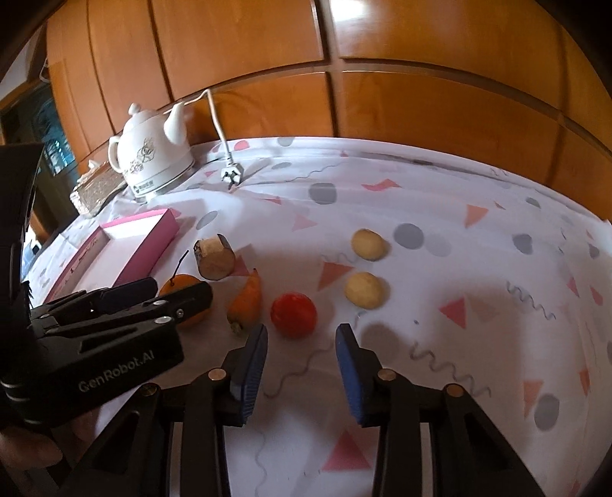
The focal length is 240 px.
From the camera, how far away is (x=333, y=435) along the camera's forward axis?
10.6cm

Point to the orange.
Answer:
[183, 285]

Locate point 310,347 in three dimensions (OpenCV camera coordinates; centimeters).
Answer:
(0.6, 5.2, 14.8)

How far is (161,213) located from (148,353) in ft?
0.758

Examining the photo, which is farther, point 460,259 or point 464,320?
point 460,259

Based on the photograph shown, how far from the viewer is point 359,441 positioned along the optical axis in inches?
4.00

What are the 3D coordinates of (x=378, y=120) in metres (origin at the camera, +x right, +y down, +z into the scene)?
(0.120, -0.229, 0.300)

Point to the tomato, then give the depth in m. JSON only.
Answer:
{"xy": [293, 314], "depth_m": 0.144}

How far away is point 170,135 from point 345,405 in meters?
0.462

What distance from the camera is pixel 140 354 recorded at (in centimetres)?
6.9

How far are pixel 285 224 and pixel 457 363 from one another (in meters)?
0.198

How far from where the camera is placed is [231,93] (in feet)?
1.131

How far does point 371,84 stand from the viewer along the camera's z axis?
0.854 feet

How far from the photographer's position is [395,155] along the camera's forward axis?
1.011 feet

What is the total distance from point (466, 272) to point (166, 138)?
1.578 feet

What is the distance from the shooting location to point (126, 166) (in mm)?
320

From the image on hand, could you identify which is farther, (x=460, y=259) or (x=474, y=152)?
(x=474, y=152)

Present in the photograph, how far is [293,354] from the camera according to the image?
0.145 metres
